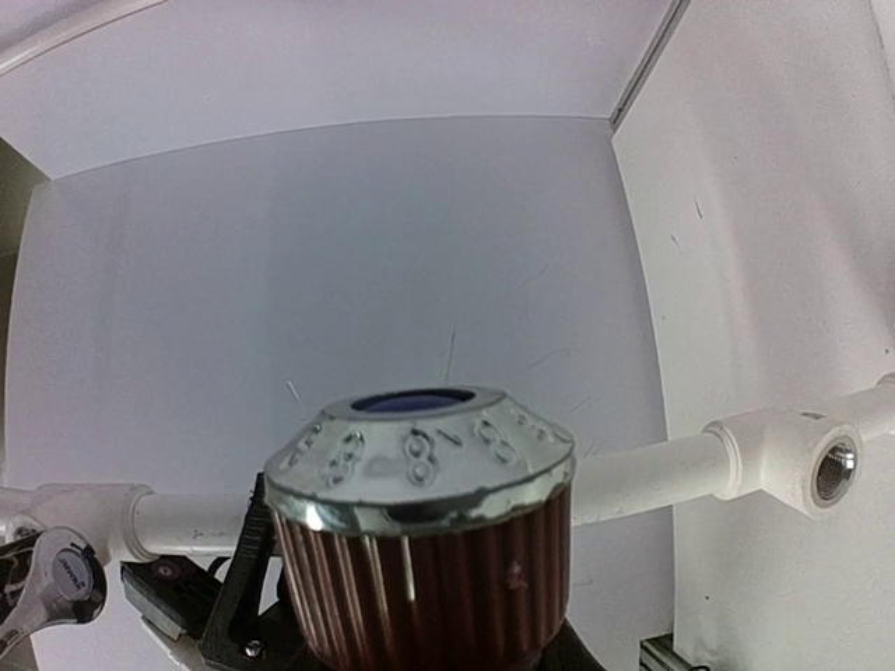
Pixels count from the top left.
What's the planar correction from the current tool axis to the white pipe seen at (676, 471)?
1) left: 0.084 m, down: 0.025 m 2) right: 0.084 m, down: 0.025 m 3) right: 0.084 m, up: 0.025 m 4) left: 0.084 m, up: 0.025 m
2)
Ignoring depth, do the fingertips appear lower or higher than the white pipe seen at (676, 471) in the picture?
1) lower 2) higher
1)
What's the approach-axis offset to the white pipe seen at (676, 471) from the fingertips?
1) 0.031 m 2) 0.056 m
2)
